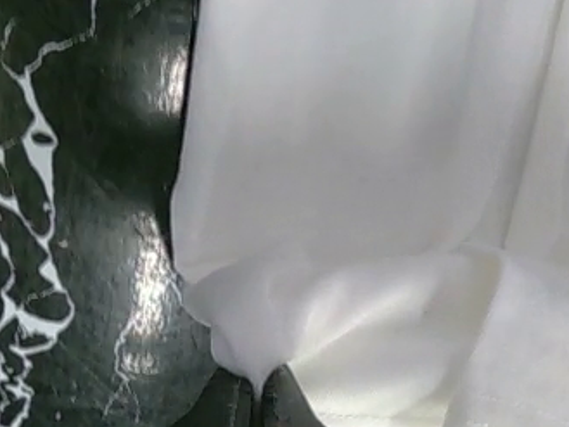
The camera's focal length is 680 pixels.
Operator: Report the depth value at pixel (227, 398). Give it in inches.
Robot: 4.7 inches.
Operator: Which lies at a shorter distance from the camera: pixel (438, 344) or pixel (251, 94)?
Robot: Pixel (438, 344).
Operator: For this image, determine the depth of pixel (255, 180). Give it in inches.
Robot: 9.8 inches.
